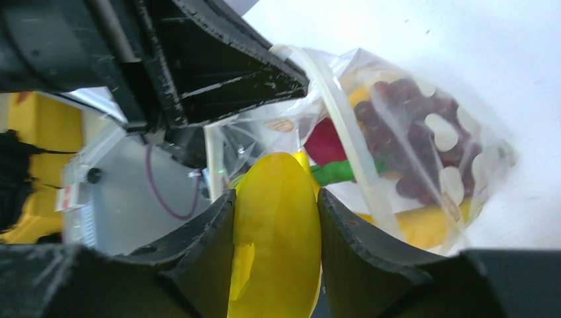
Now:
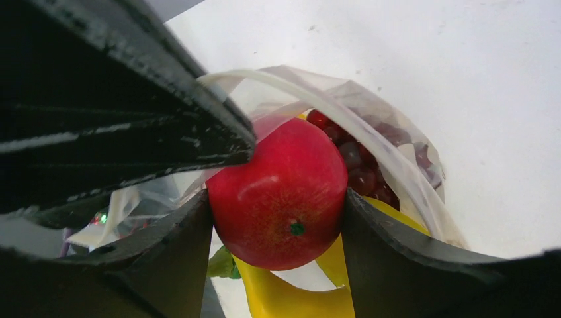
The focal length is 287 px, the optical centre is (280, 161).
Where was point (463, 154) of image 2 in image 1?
[512, 79]
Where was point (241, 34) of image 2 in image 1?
[300, 13]
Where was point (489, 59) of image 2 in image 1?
out of view
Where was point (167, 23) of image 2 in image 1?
[242, 18]
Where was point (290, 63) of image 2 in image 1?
[343, 29]
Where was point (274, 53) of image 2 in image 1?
[329, 23]
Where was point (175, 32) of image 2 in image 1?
[249, 24]
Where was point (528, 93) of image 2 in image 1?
out of view
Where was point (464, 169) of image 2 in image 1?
[513, 92]
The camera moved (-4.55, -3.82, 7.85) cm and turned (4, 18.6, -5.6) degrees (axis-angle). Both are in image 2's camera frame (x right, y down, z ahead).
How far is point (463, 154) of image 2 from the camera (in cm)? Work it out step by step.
In image 1: (512, 79)
Lens distortion: small
With the camera's turn undone = (512, 79) rotated by (-4, -18.6, 5.6) degrees = (389, 127)
Parallax in x = 389 − 463 = -74 px
Pixels from centre = 389 − 280 = 109 px
Depth = (focal length × move right − pixels from centre × move ahead) ÷ parallax = (287 × (-4.55) − 109 × 7.85) ÷ (-74) = (-1305.85 − 855.65) ÷ (-74) = -2161.5 ÷ (-74) = 29.2 cm
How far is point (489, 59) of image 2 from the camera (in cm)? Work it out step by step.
In image 1: out of view, so can't triangulate
Depth ≈ 33.0 cm
